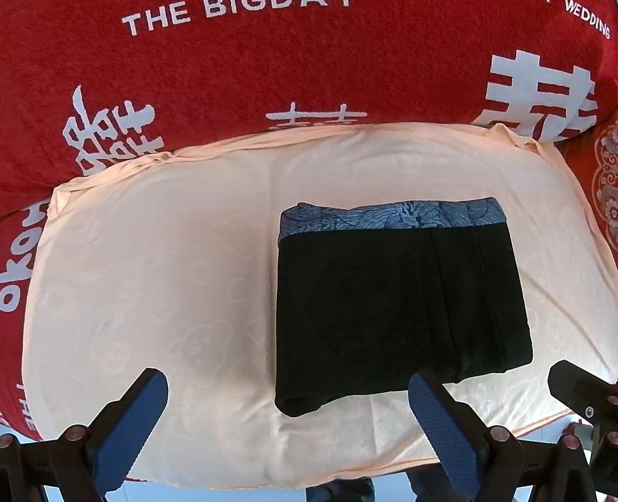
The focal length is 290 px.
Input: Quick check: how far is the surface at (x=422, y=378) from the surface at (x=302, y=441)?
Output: roughly 25.7 cm
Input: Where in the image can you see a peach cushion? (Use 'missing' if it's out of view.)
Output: (x=171, y=267)
